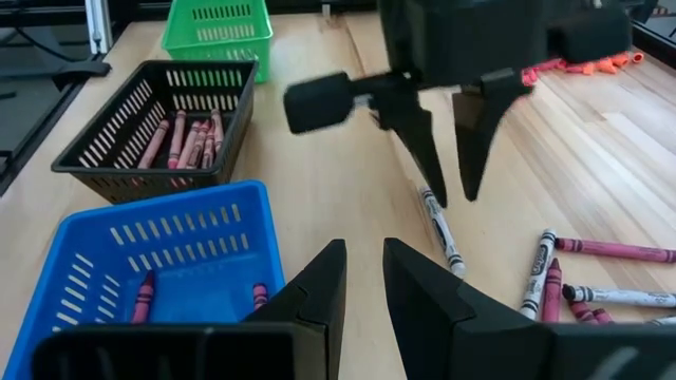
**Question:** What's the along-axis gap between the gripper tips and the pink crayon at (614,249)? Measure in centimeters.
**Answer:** 11 cm.

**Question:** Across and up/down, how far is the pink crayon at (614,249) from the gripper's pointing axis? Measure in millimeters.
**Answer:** Right: 181 mm, down: 64 mm.

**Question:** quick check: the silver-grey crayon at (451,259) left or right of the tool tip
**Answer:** Right.

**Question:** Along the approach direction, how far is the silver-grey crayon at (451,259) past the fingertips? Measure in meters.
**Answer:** 0.10 m.

